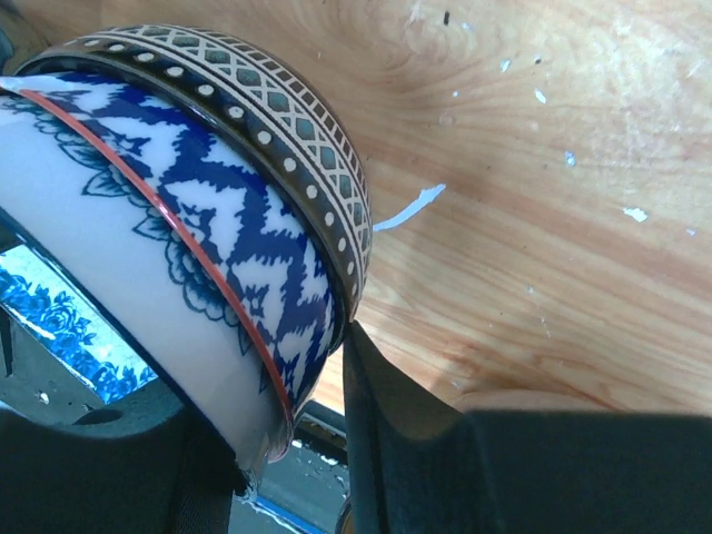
1. how far apart pixel (278, 85) and pixel (130, 273)
In millimetres, please.
approximately 57 mm
2. Compute the depth of pixel (474, 51) in camera coordinates. In millimetres, please.
approximately 147 mm
3. Can you tell me whether pixel (203, 318) or pixel (278, 85) is closer to the camera?
pixel (203, 318)
